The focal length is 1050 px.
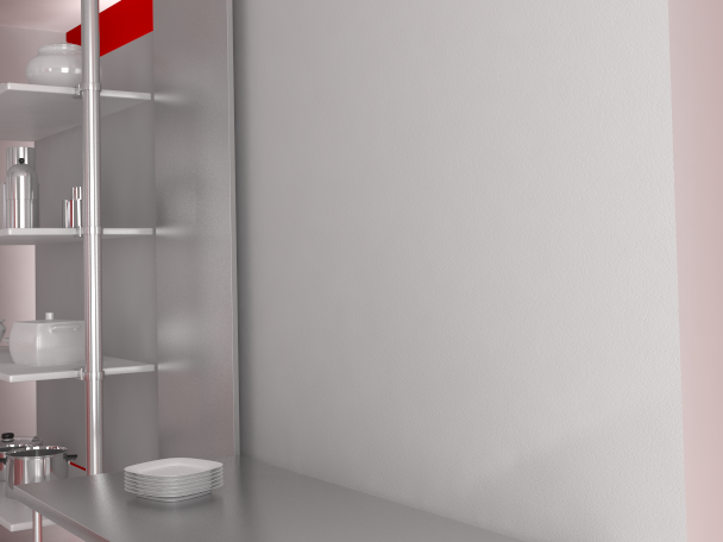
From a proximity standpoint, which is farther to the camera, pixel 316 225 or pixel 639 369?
pixel 316 225

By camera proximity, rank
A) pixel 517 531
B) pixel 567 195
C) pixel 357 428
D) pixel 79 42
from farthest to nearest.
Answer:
pixel 79 42 > pixel 357 428 > pixel 517 531 > pixel 567 195

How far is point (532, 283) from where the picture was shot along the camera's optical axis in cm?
232

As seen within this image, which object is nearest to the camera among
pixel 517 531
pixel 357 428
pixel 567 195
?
pixel 567 195

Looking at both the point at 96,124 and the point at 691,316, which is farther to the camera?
the point at 96,124

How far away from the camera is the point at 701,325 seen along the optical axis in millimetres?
2033

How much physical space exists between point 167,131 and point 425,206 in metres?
1.46

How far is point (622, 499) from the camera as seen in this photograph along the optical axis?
2127 mm

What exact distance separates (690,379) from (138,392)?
8.76ft

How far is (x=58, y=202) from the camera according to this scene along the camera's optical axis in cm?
499

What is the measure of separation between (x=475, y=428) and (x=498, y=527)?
227 mm

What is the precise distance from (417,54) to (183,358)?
154 cm

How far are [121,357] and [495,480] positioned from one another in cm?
230

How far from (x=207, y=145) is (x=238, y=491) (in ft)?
3.97

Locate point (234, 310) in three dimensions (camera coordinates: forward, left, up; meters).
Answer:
(3.37, 0.40, -0.13)

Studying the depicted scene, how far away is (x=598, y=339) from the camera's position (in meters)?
2.17

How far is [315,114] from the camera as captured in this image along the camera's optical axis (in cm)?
306

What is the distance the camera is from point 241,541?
2336 millimetres

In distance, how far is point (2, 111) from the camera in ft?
13.6

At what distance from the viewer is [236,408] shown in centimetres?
337

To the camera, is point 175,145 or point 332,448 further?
point 175,145

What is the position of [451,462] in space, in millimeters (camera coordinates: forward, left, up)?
(2575, -216, -462)

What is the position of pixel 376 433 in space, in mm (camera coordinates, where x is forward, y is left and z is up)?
(2836, -39, -431)
